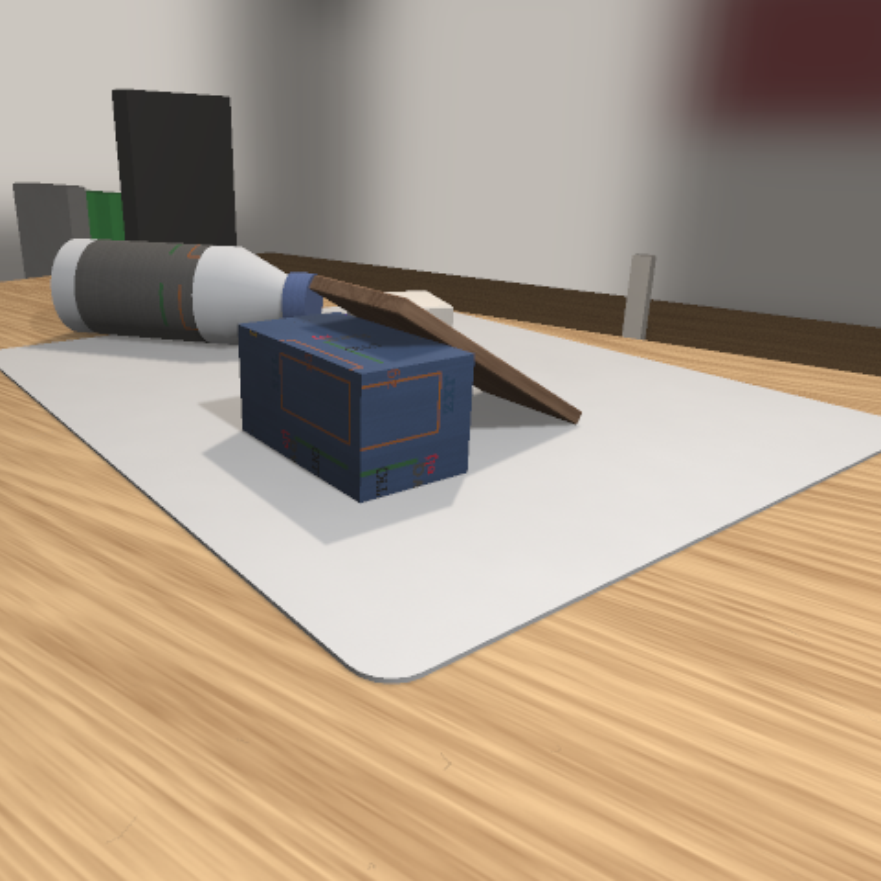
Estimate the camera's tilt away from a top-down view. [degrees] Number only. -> 70
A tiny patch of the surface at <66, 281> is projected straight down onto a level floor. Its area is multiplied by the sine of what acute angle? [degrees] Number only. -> 15
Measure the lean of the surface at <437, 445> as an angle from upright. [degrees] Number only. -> 0
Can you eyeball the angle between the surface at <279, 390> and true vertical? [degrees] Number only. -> 0
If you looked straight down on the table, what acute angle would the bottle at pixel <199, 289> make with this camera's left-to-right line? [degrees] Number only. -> 11
